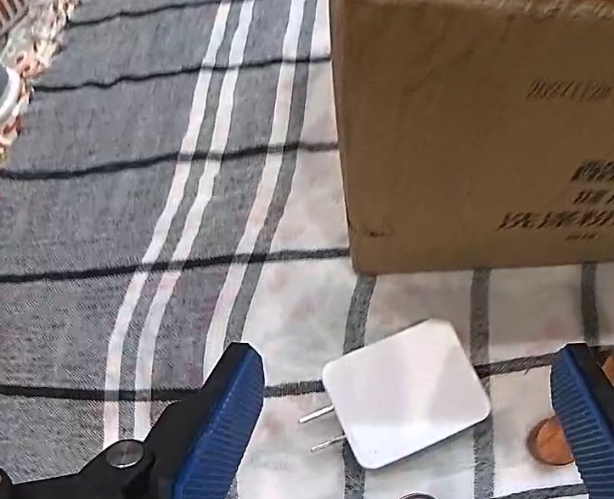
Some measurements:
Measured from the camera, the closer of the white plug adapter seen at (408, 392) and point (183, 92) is the white plug adapter seen at (408, 392).
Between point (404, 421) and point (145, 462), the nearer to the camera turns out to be point (145, 462).
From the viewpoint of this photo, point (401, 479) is 0.193 m away.
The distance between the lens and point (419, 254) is 0.198 m.
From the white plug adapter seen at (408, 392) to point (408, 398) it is 0.002 m.
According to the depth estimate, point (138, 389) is 0.219 m from the camera.
